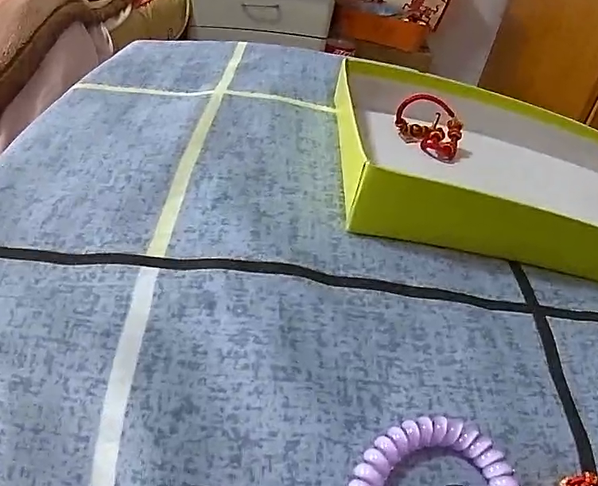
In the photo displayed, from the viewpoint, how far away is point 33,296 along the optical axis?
153 mm

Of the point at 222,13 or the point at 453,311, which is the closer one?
the point at 453,311

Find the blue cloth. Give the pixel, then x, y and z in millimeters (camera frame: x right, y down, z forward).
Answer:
(252, 364), at (-14, 37, 147)

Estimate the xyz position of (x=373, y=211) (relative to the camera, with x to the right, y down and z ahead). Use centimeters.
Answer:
(3.0, -1.3, 20.0)

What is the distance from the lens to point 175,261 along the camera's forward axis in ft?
0.581

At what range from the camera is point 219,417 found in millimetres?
131

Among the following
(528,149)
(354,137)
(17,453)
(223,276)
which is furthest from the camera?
(528,149)

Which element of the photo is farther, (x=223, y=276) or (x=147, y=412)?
(x=223, y=276)

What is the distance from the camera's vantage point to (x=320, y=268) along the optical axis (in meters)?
0.186

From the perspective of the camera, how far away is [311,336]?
15.9 centimetres

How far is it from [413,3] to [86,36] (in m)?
1.127

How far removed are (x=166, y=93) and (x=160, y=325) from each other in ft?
0.645

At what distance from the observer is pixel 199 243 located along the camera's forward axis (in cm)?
18.7

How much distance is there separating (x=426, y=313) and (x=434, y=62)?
1.789 m

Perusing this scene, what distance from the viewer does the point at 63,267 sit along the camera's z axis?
0.166 metres

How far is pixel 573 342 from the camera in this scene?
178 millimetres

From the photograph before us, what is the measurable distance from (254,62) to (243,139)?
0.444 ft

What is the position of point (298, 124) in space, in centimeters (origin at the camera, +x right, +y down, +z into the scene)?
(-0.1, -7.1, 28.4)
